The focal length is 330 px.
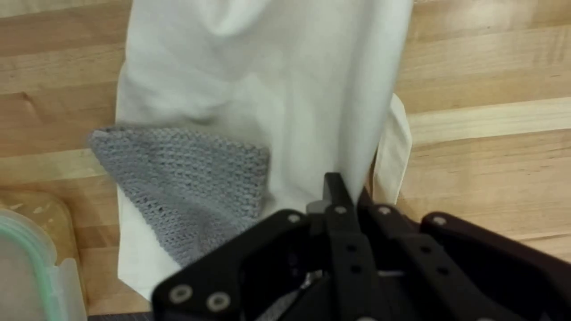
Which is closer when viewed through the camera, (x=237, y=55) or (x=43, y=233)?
(x=237, y=55)

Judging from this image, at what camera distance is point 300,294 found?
88mm

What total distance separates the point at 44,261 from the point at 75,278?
0.046 metres

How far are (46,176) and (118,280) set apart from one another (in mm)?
130

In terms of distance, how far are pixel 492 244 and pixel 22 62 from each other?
0.326 m

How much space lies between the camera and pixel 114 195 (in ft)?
0.997

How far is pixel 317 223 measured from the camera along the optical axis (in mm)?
125

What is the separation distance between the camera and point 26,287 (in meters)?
0.268

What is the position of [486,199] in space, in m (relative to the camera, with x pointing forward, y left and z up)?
(0.292, -0.179, -0.035)

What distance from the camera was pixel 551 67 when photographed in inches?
9.50

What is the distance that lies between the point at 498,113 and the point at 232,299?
0.854 feet

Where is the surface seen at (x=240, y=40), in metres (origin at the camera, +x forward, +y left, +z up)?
(0.216, 0.030, 0.080)

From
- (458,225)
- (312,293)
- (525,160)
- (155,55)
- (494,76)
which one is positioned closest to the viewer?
(312,293)

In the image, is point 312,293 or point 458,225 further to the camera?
point 458,225

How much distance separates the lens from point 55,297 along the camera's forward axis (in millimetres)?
276

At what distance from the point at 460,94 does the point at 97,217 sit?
13.30 inches

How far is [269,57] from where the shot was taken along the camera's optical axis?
8.67 inches

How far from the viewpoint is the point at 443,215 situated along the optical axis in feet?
0.399

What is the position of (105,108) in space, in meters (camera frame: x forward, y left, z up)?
(0.268, 0.147, 0.042)

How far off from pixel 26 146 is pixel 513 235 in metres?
0.448

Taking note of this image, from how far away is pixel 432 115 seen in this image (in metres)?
0.259

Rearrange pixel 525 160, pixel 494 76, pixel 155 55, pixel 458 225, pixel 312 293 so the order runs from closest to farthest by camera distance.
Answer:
pixel 312 293
pixel 458 225
pixel 155 55
pixel 494 76
pixel 525 160

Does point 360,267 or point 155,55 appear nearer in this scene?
point 360,267
